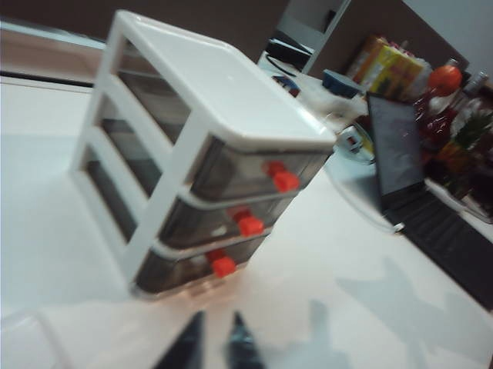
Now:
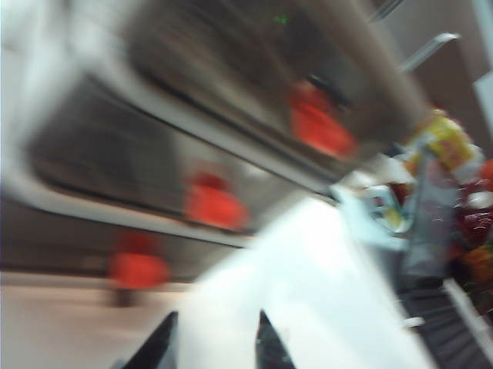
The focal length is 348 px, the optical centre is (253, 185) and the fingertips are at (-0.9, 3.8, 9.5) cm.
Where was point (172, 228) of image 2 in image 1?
[230, 242]
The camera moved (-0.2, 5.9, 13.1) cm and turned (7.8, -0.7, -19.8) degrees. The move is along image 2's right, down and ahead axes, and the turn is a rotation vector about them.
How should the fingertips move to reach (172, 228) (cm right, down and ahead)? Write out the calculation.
Match in image 1: (230, 242)
Lens distortion: small
Without the rotation = (230, 242) rotated by (-7.8, 0.7, 19.8) degrees = (207, 280)
Disparity in y = 280 - 228 = 52 px
Pixels from centre = 280 - 185 = 95 px
Depth = (focal length * move down - pixels from centre * move ahead) / disparity = (348 * 5.9 - 95 * 13.1) / 52 = (2053.2 - 1244.5) / 52 = 808.7 / 52 = 15.6 cm
Right of the camera = (x - centre x) * depth / focal length = (172 - 253) * 15.6 / 348 = -3.6 cm
Down from the camera = (y - centre y) * depth / focal length = (228 - 185) * 15.6 / 348 = 1.9 cm
From the fingertips = (right, down, depth) - fingertips = (-3.6, 1.9, 15.6) - (-0.9, 3.8, 9.5) = (-2.7, -1.9, 6.1) cm
Between the fingers? no
